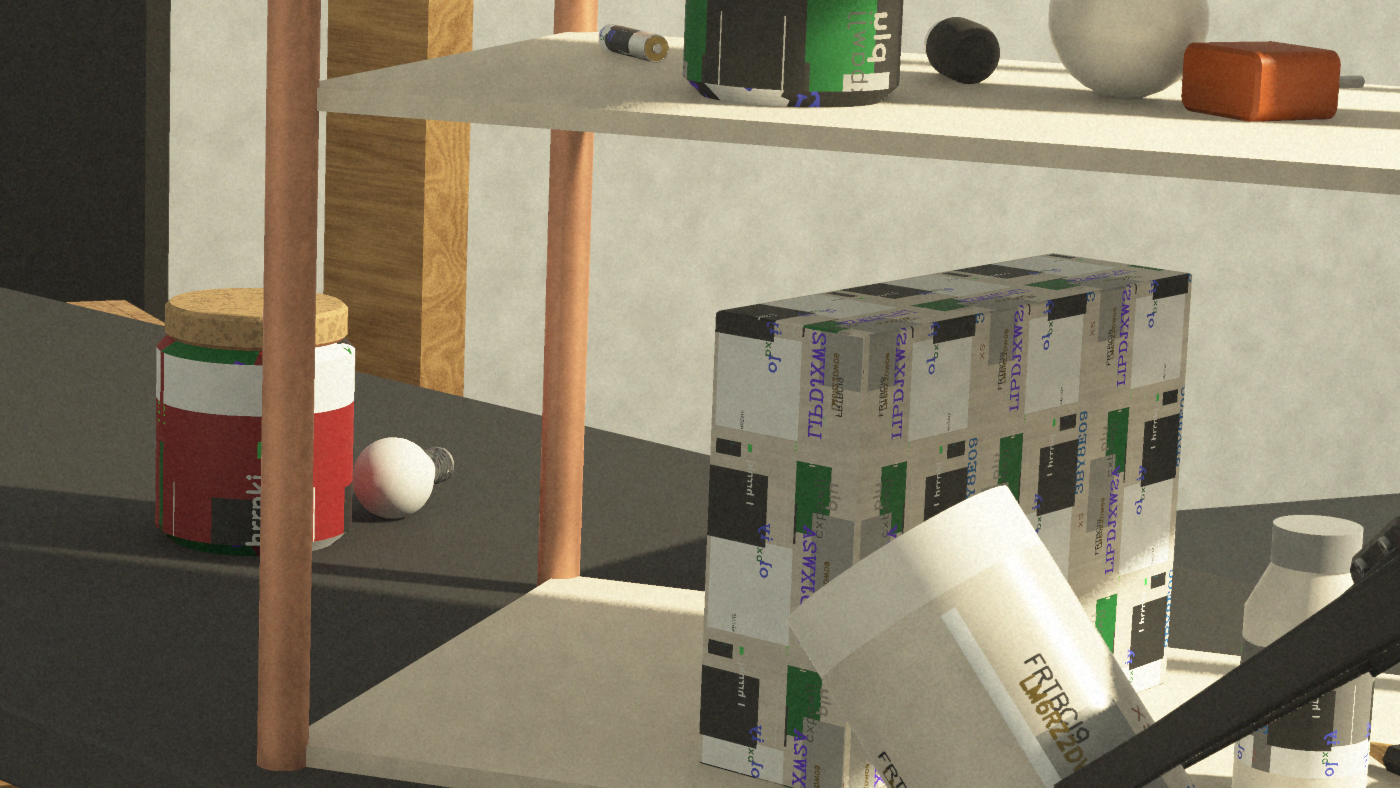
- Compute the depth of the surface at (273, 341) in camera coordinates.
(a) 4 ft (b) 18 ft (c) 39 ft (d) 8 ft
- (a)
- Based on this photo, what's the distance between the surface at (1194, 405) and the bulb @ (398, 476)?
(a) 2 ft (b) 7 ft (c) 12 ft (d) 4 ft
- (c)
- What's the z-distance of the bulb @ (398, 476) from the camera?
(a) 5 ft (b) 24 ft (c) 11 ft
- (a)
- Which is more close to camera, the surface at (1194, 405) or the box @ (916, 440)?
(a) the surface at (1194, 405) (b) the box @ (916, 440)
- (b)
